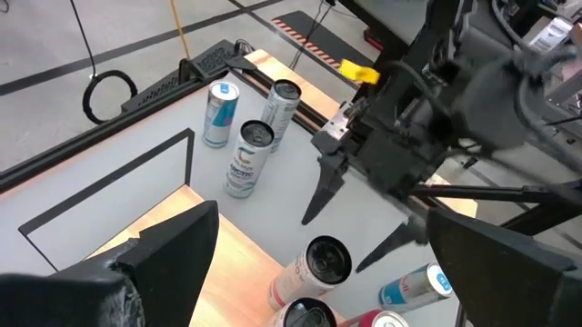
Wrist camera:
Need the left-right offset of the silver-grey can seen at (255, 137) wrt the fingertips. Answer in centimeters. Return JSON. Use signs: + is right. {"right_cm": -6.9}
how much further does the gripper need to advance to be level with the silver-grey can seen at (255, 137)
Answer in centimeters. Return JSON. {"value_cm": 34.2}
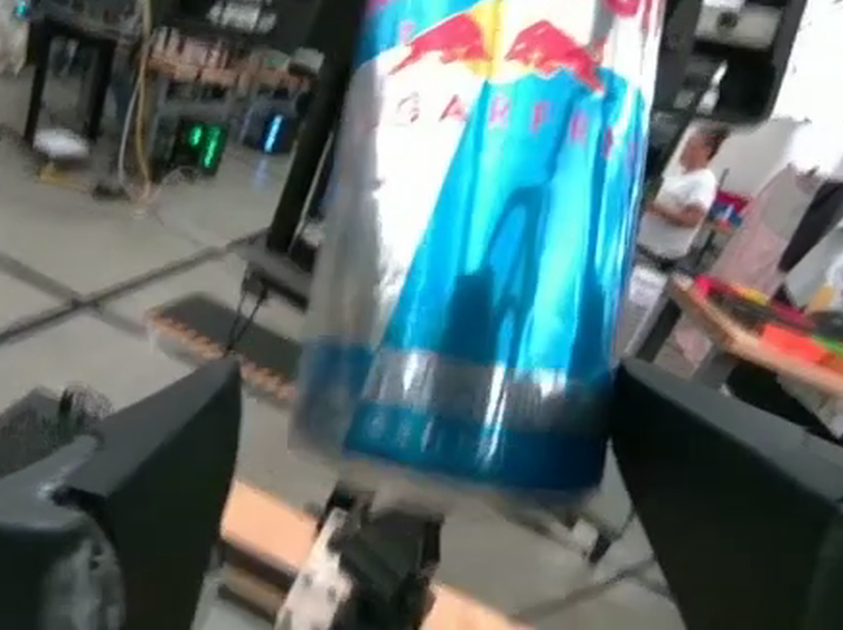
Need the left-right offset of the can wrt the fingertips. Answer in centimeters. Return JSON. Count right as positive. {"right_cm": 0.7}
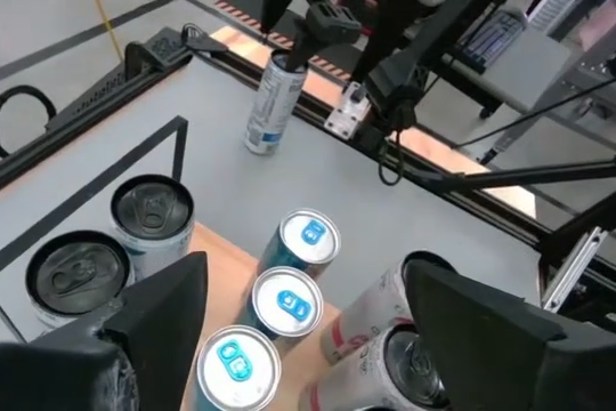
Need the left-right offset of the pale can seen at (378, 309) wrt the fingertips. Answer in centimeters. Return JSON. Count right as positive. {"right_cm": 7.7}
